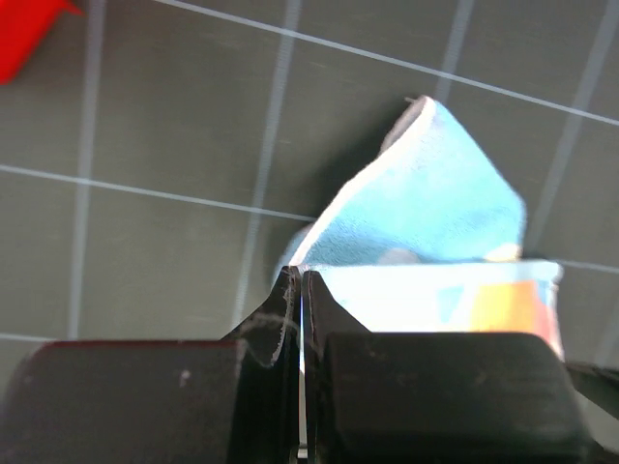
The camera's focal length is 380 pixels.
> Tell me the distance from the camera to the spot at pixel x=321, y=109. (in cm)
24 centimetres.
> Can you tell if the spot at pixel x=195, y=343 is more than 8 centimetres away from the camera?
No.
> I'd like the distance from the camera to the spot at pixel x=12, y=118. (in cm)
21 centimetres.
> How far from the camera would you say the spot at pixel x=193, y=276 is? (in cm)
25 centimetres.
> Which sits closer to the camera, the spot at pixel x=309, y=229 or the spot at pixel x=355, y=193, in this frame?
The spot at pixel x=355, y=193.
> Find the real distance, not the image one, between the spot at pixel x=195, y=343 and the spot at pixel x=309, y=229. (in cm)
22 centimetres.
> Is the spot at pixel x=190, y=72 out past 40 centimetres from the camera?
No.
